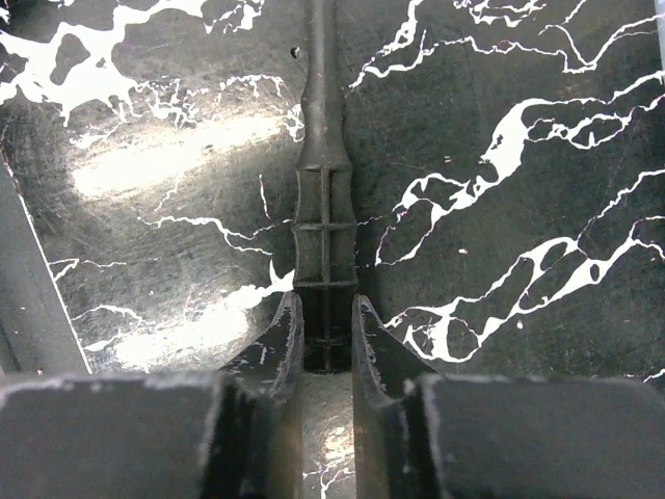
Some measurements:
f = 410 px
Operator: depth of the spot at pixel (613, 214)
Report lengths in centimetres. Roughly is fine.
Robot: 16 centimetres
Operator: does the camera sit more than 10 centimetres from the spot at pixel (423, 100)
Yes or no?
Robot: Yes
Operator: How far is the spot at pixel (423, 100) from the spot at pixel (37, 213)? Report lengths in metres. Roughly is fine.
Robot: 0.14 metres
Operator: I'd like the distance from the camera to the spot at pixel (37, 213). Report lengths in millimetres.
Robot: 141 millimetres
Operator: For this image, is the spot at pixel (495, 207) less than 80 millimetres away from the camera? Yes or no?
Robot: No
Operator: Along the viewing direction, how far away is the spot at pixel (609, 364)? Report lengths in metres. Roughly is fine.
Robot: 0.17 metres
